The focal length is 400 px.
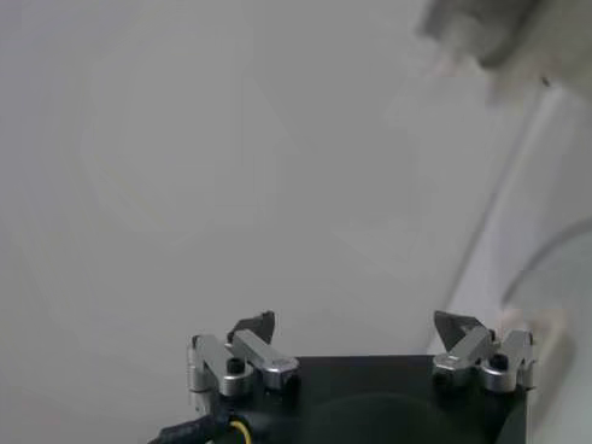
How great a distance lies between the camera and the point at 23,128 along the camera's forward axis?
71.2 centimetres

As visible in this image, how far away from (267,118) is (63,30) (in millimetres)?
361

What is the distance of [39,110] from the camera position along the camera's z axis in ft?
2.307

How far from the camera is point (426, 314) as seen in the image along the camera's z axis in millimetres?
651

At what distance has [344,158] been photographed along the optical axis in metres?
0.639

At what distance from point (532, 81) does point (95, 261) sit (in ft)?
2.330

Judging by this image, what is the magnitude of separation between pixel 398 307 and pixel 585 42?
0.483 m

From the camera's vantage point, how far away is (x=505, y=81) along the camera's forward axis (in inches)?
12.27

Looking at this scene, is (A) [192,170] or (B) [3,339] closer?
(A) [192,170]

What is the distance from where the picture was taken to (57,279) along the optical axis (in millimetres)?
742

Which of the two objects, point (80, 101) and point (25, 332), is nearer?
point (80, 101)

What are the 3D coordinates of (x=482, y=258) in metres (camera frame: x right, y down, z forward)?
(0.277, 0.055, 0.562)

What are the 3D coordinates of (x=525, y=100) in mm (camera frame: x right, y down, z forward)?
(356, -189, 583)

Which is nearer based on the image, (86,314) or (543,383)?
(543,383)

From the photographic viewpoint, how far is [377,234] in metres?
0.647

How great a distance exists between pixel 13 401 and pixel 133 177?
1.608 ft

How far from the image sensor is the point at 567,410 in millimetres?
284

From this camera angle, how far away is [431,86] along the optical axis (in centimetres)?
60.4

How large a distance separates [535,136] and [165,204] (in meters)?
0.594

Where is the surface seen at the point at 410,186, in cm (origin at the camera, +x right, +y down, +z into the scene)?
(18.6, -5.7, 62.9)

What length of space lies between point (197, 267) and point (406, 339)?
1.253 feet

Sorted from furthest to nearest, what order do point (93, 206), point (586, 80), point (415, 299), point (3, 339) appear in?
point (3, 339)
point (93, 206)
point (415, 299)
point (586, 80)

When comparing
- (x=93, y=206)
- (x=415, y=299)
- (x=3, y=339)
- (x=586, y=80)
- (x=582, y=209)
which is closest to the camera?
(x=586, y=80)
